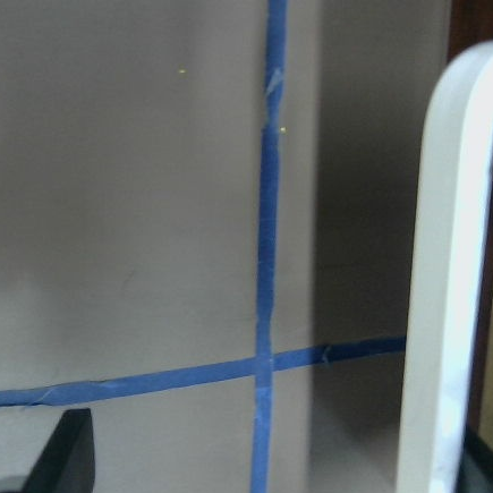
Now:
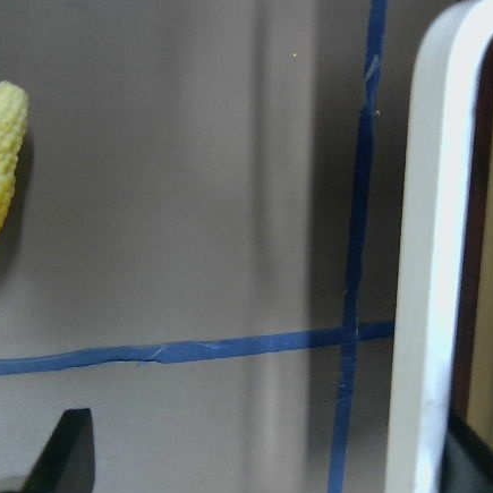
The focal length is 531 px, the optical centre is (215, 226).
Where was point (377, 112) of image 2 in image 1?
[283, 129]
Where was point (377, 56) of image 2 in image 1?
[279, 69]
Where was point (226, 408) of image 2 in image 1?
[128, 448]
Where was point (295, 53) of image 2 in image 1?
[183, 69]
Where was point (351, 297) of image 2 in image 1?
[264, 326]
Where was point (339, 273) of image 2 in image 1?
[248, 302]
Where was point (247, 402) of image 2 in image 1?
[152, 441]
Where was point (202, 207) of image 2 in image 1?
[85, 239]
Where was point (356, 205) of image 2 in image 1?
[263, 229]
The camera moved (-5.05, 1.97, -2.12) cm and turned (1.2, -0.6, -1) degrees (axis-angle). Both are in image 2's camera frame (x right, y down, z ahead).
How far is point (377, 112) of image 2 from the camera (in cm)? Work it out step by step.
Same point in image 1: (283, 129)
Lens distortion: small
With the camera's turn undone = (283, 129) rotated by (-1.2, 0.6, 1) degrees = (290, 142)
Parallax in x = 290 - 377 = -87 px
Pixels from centre = 290 - 215 = 75 px
Depth = (focal length × move right - pixels from centre × move ahead) / parallax = (531 × (-5.05) - 75 × (-2.12)) / (-87) = (-2681.55 - (-159)) / (-87) = -2522.55 / (-87) = 29.0 cm
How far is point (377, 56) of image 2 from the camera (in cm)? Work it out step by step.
Same point in image 1: (279, 69)
Lens distortion: small
With the camera's turn undone = (279, 69) rotated by (-1.2, 0.6, 1) degrees = (287, 82)
Parallax in x = 287 - 377 = -90 px
Pixels from centre = 287 - 215 = 72 px
Depth = (focal length × move right - pixels from centre × move ahead) / parallax = (531 × (-5.05) - 72 × (-2.12)) / (-90) = (-2681.55 - (-152.64)) / (-90) = -2528.91 / (-90) = 28.1 cm
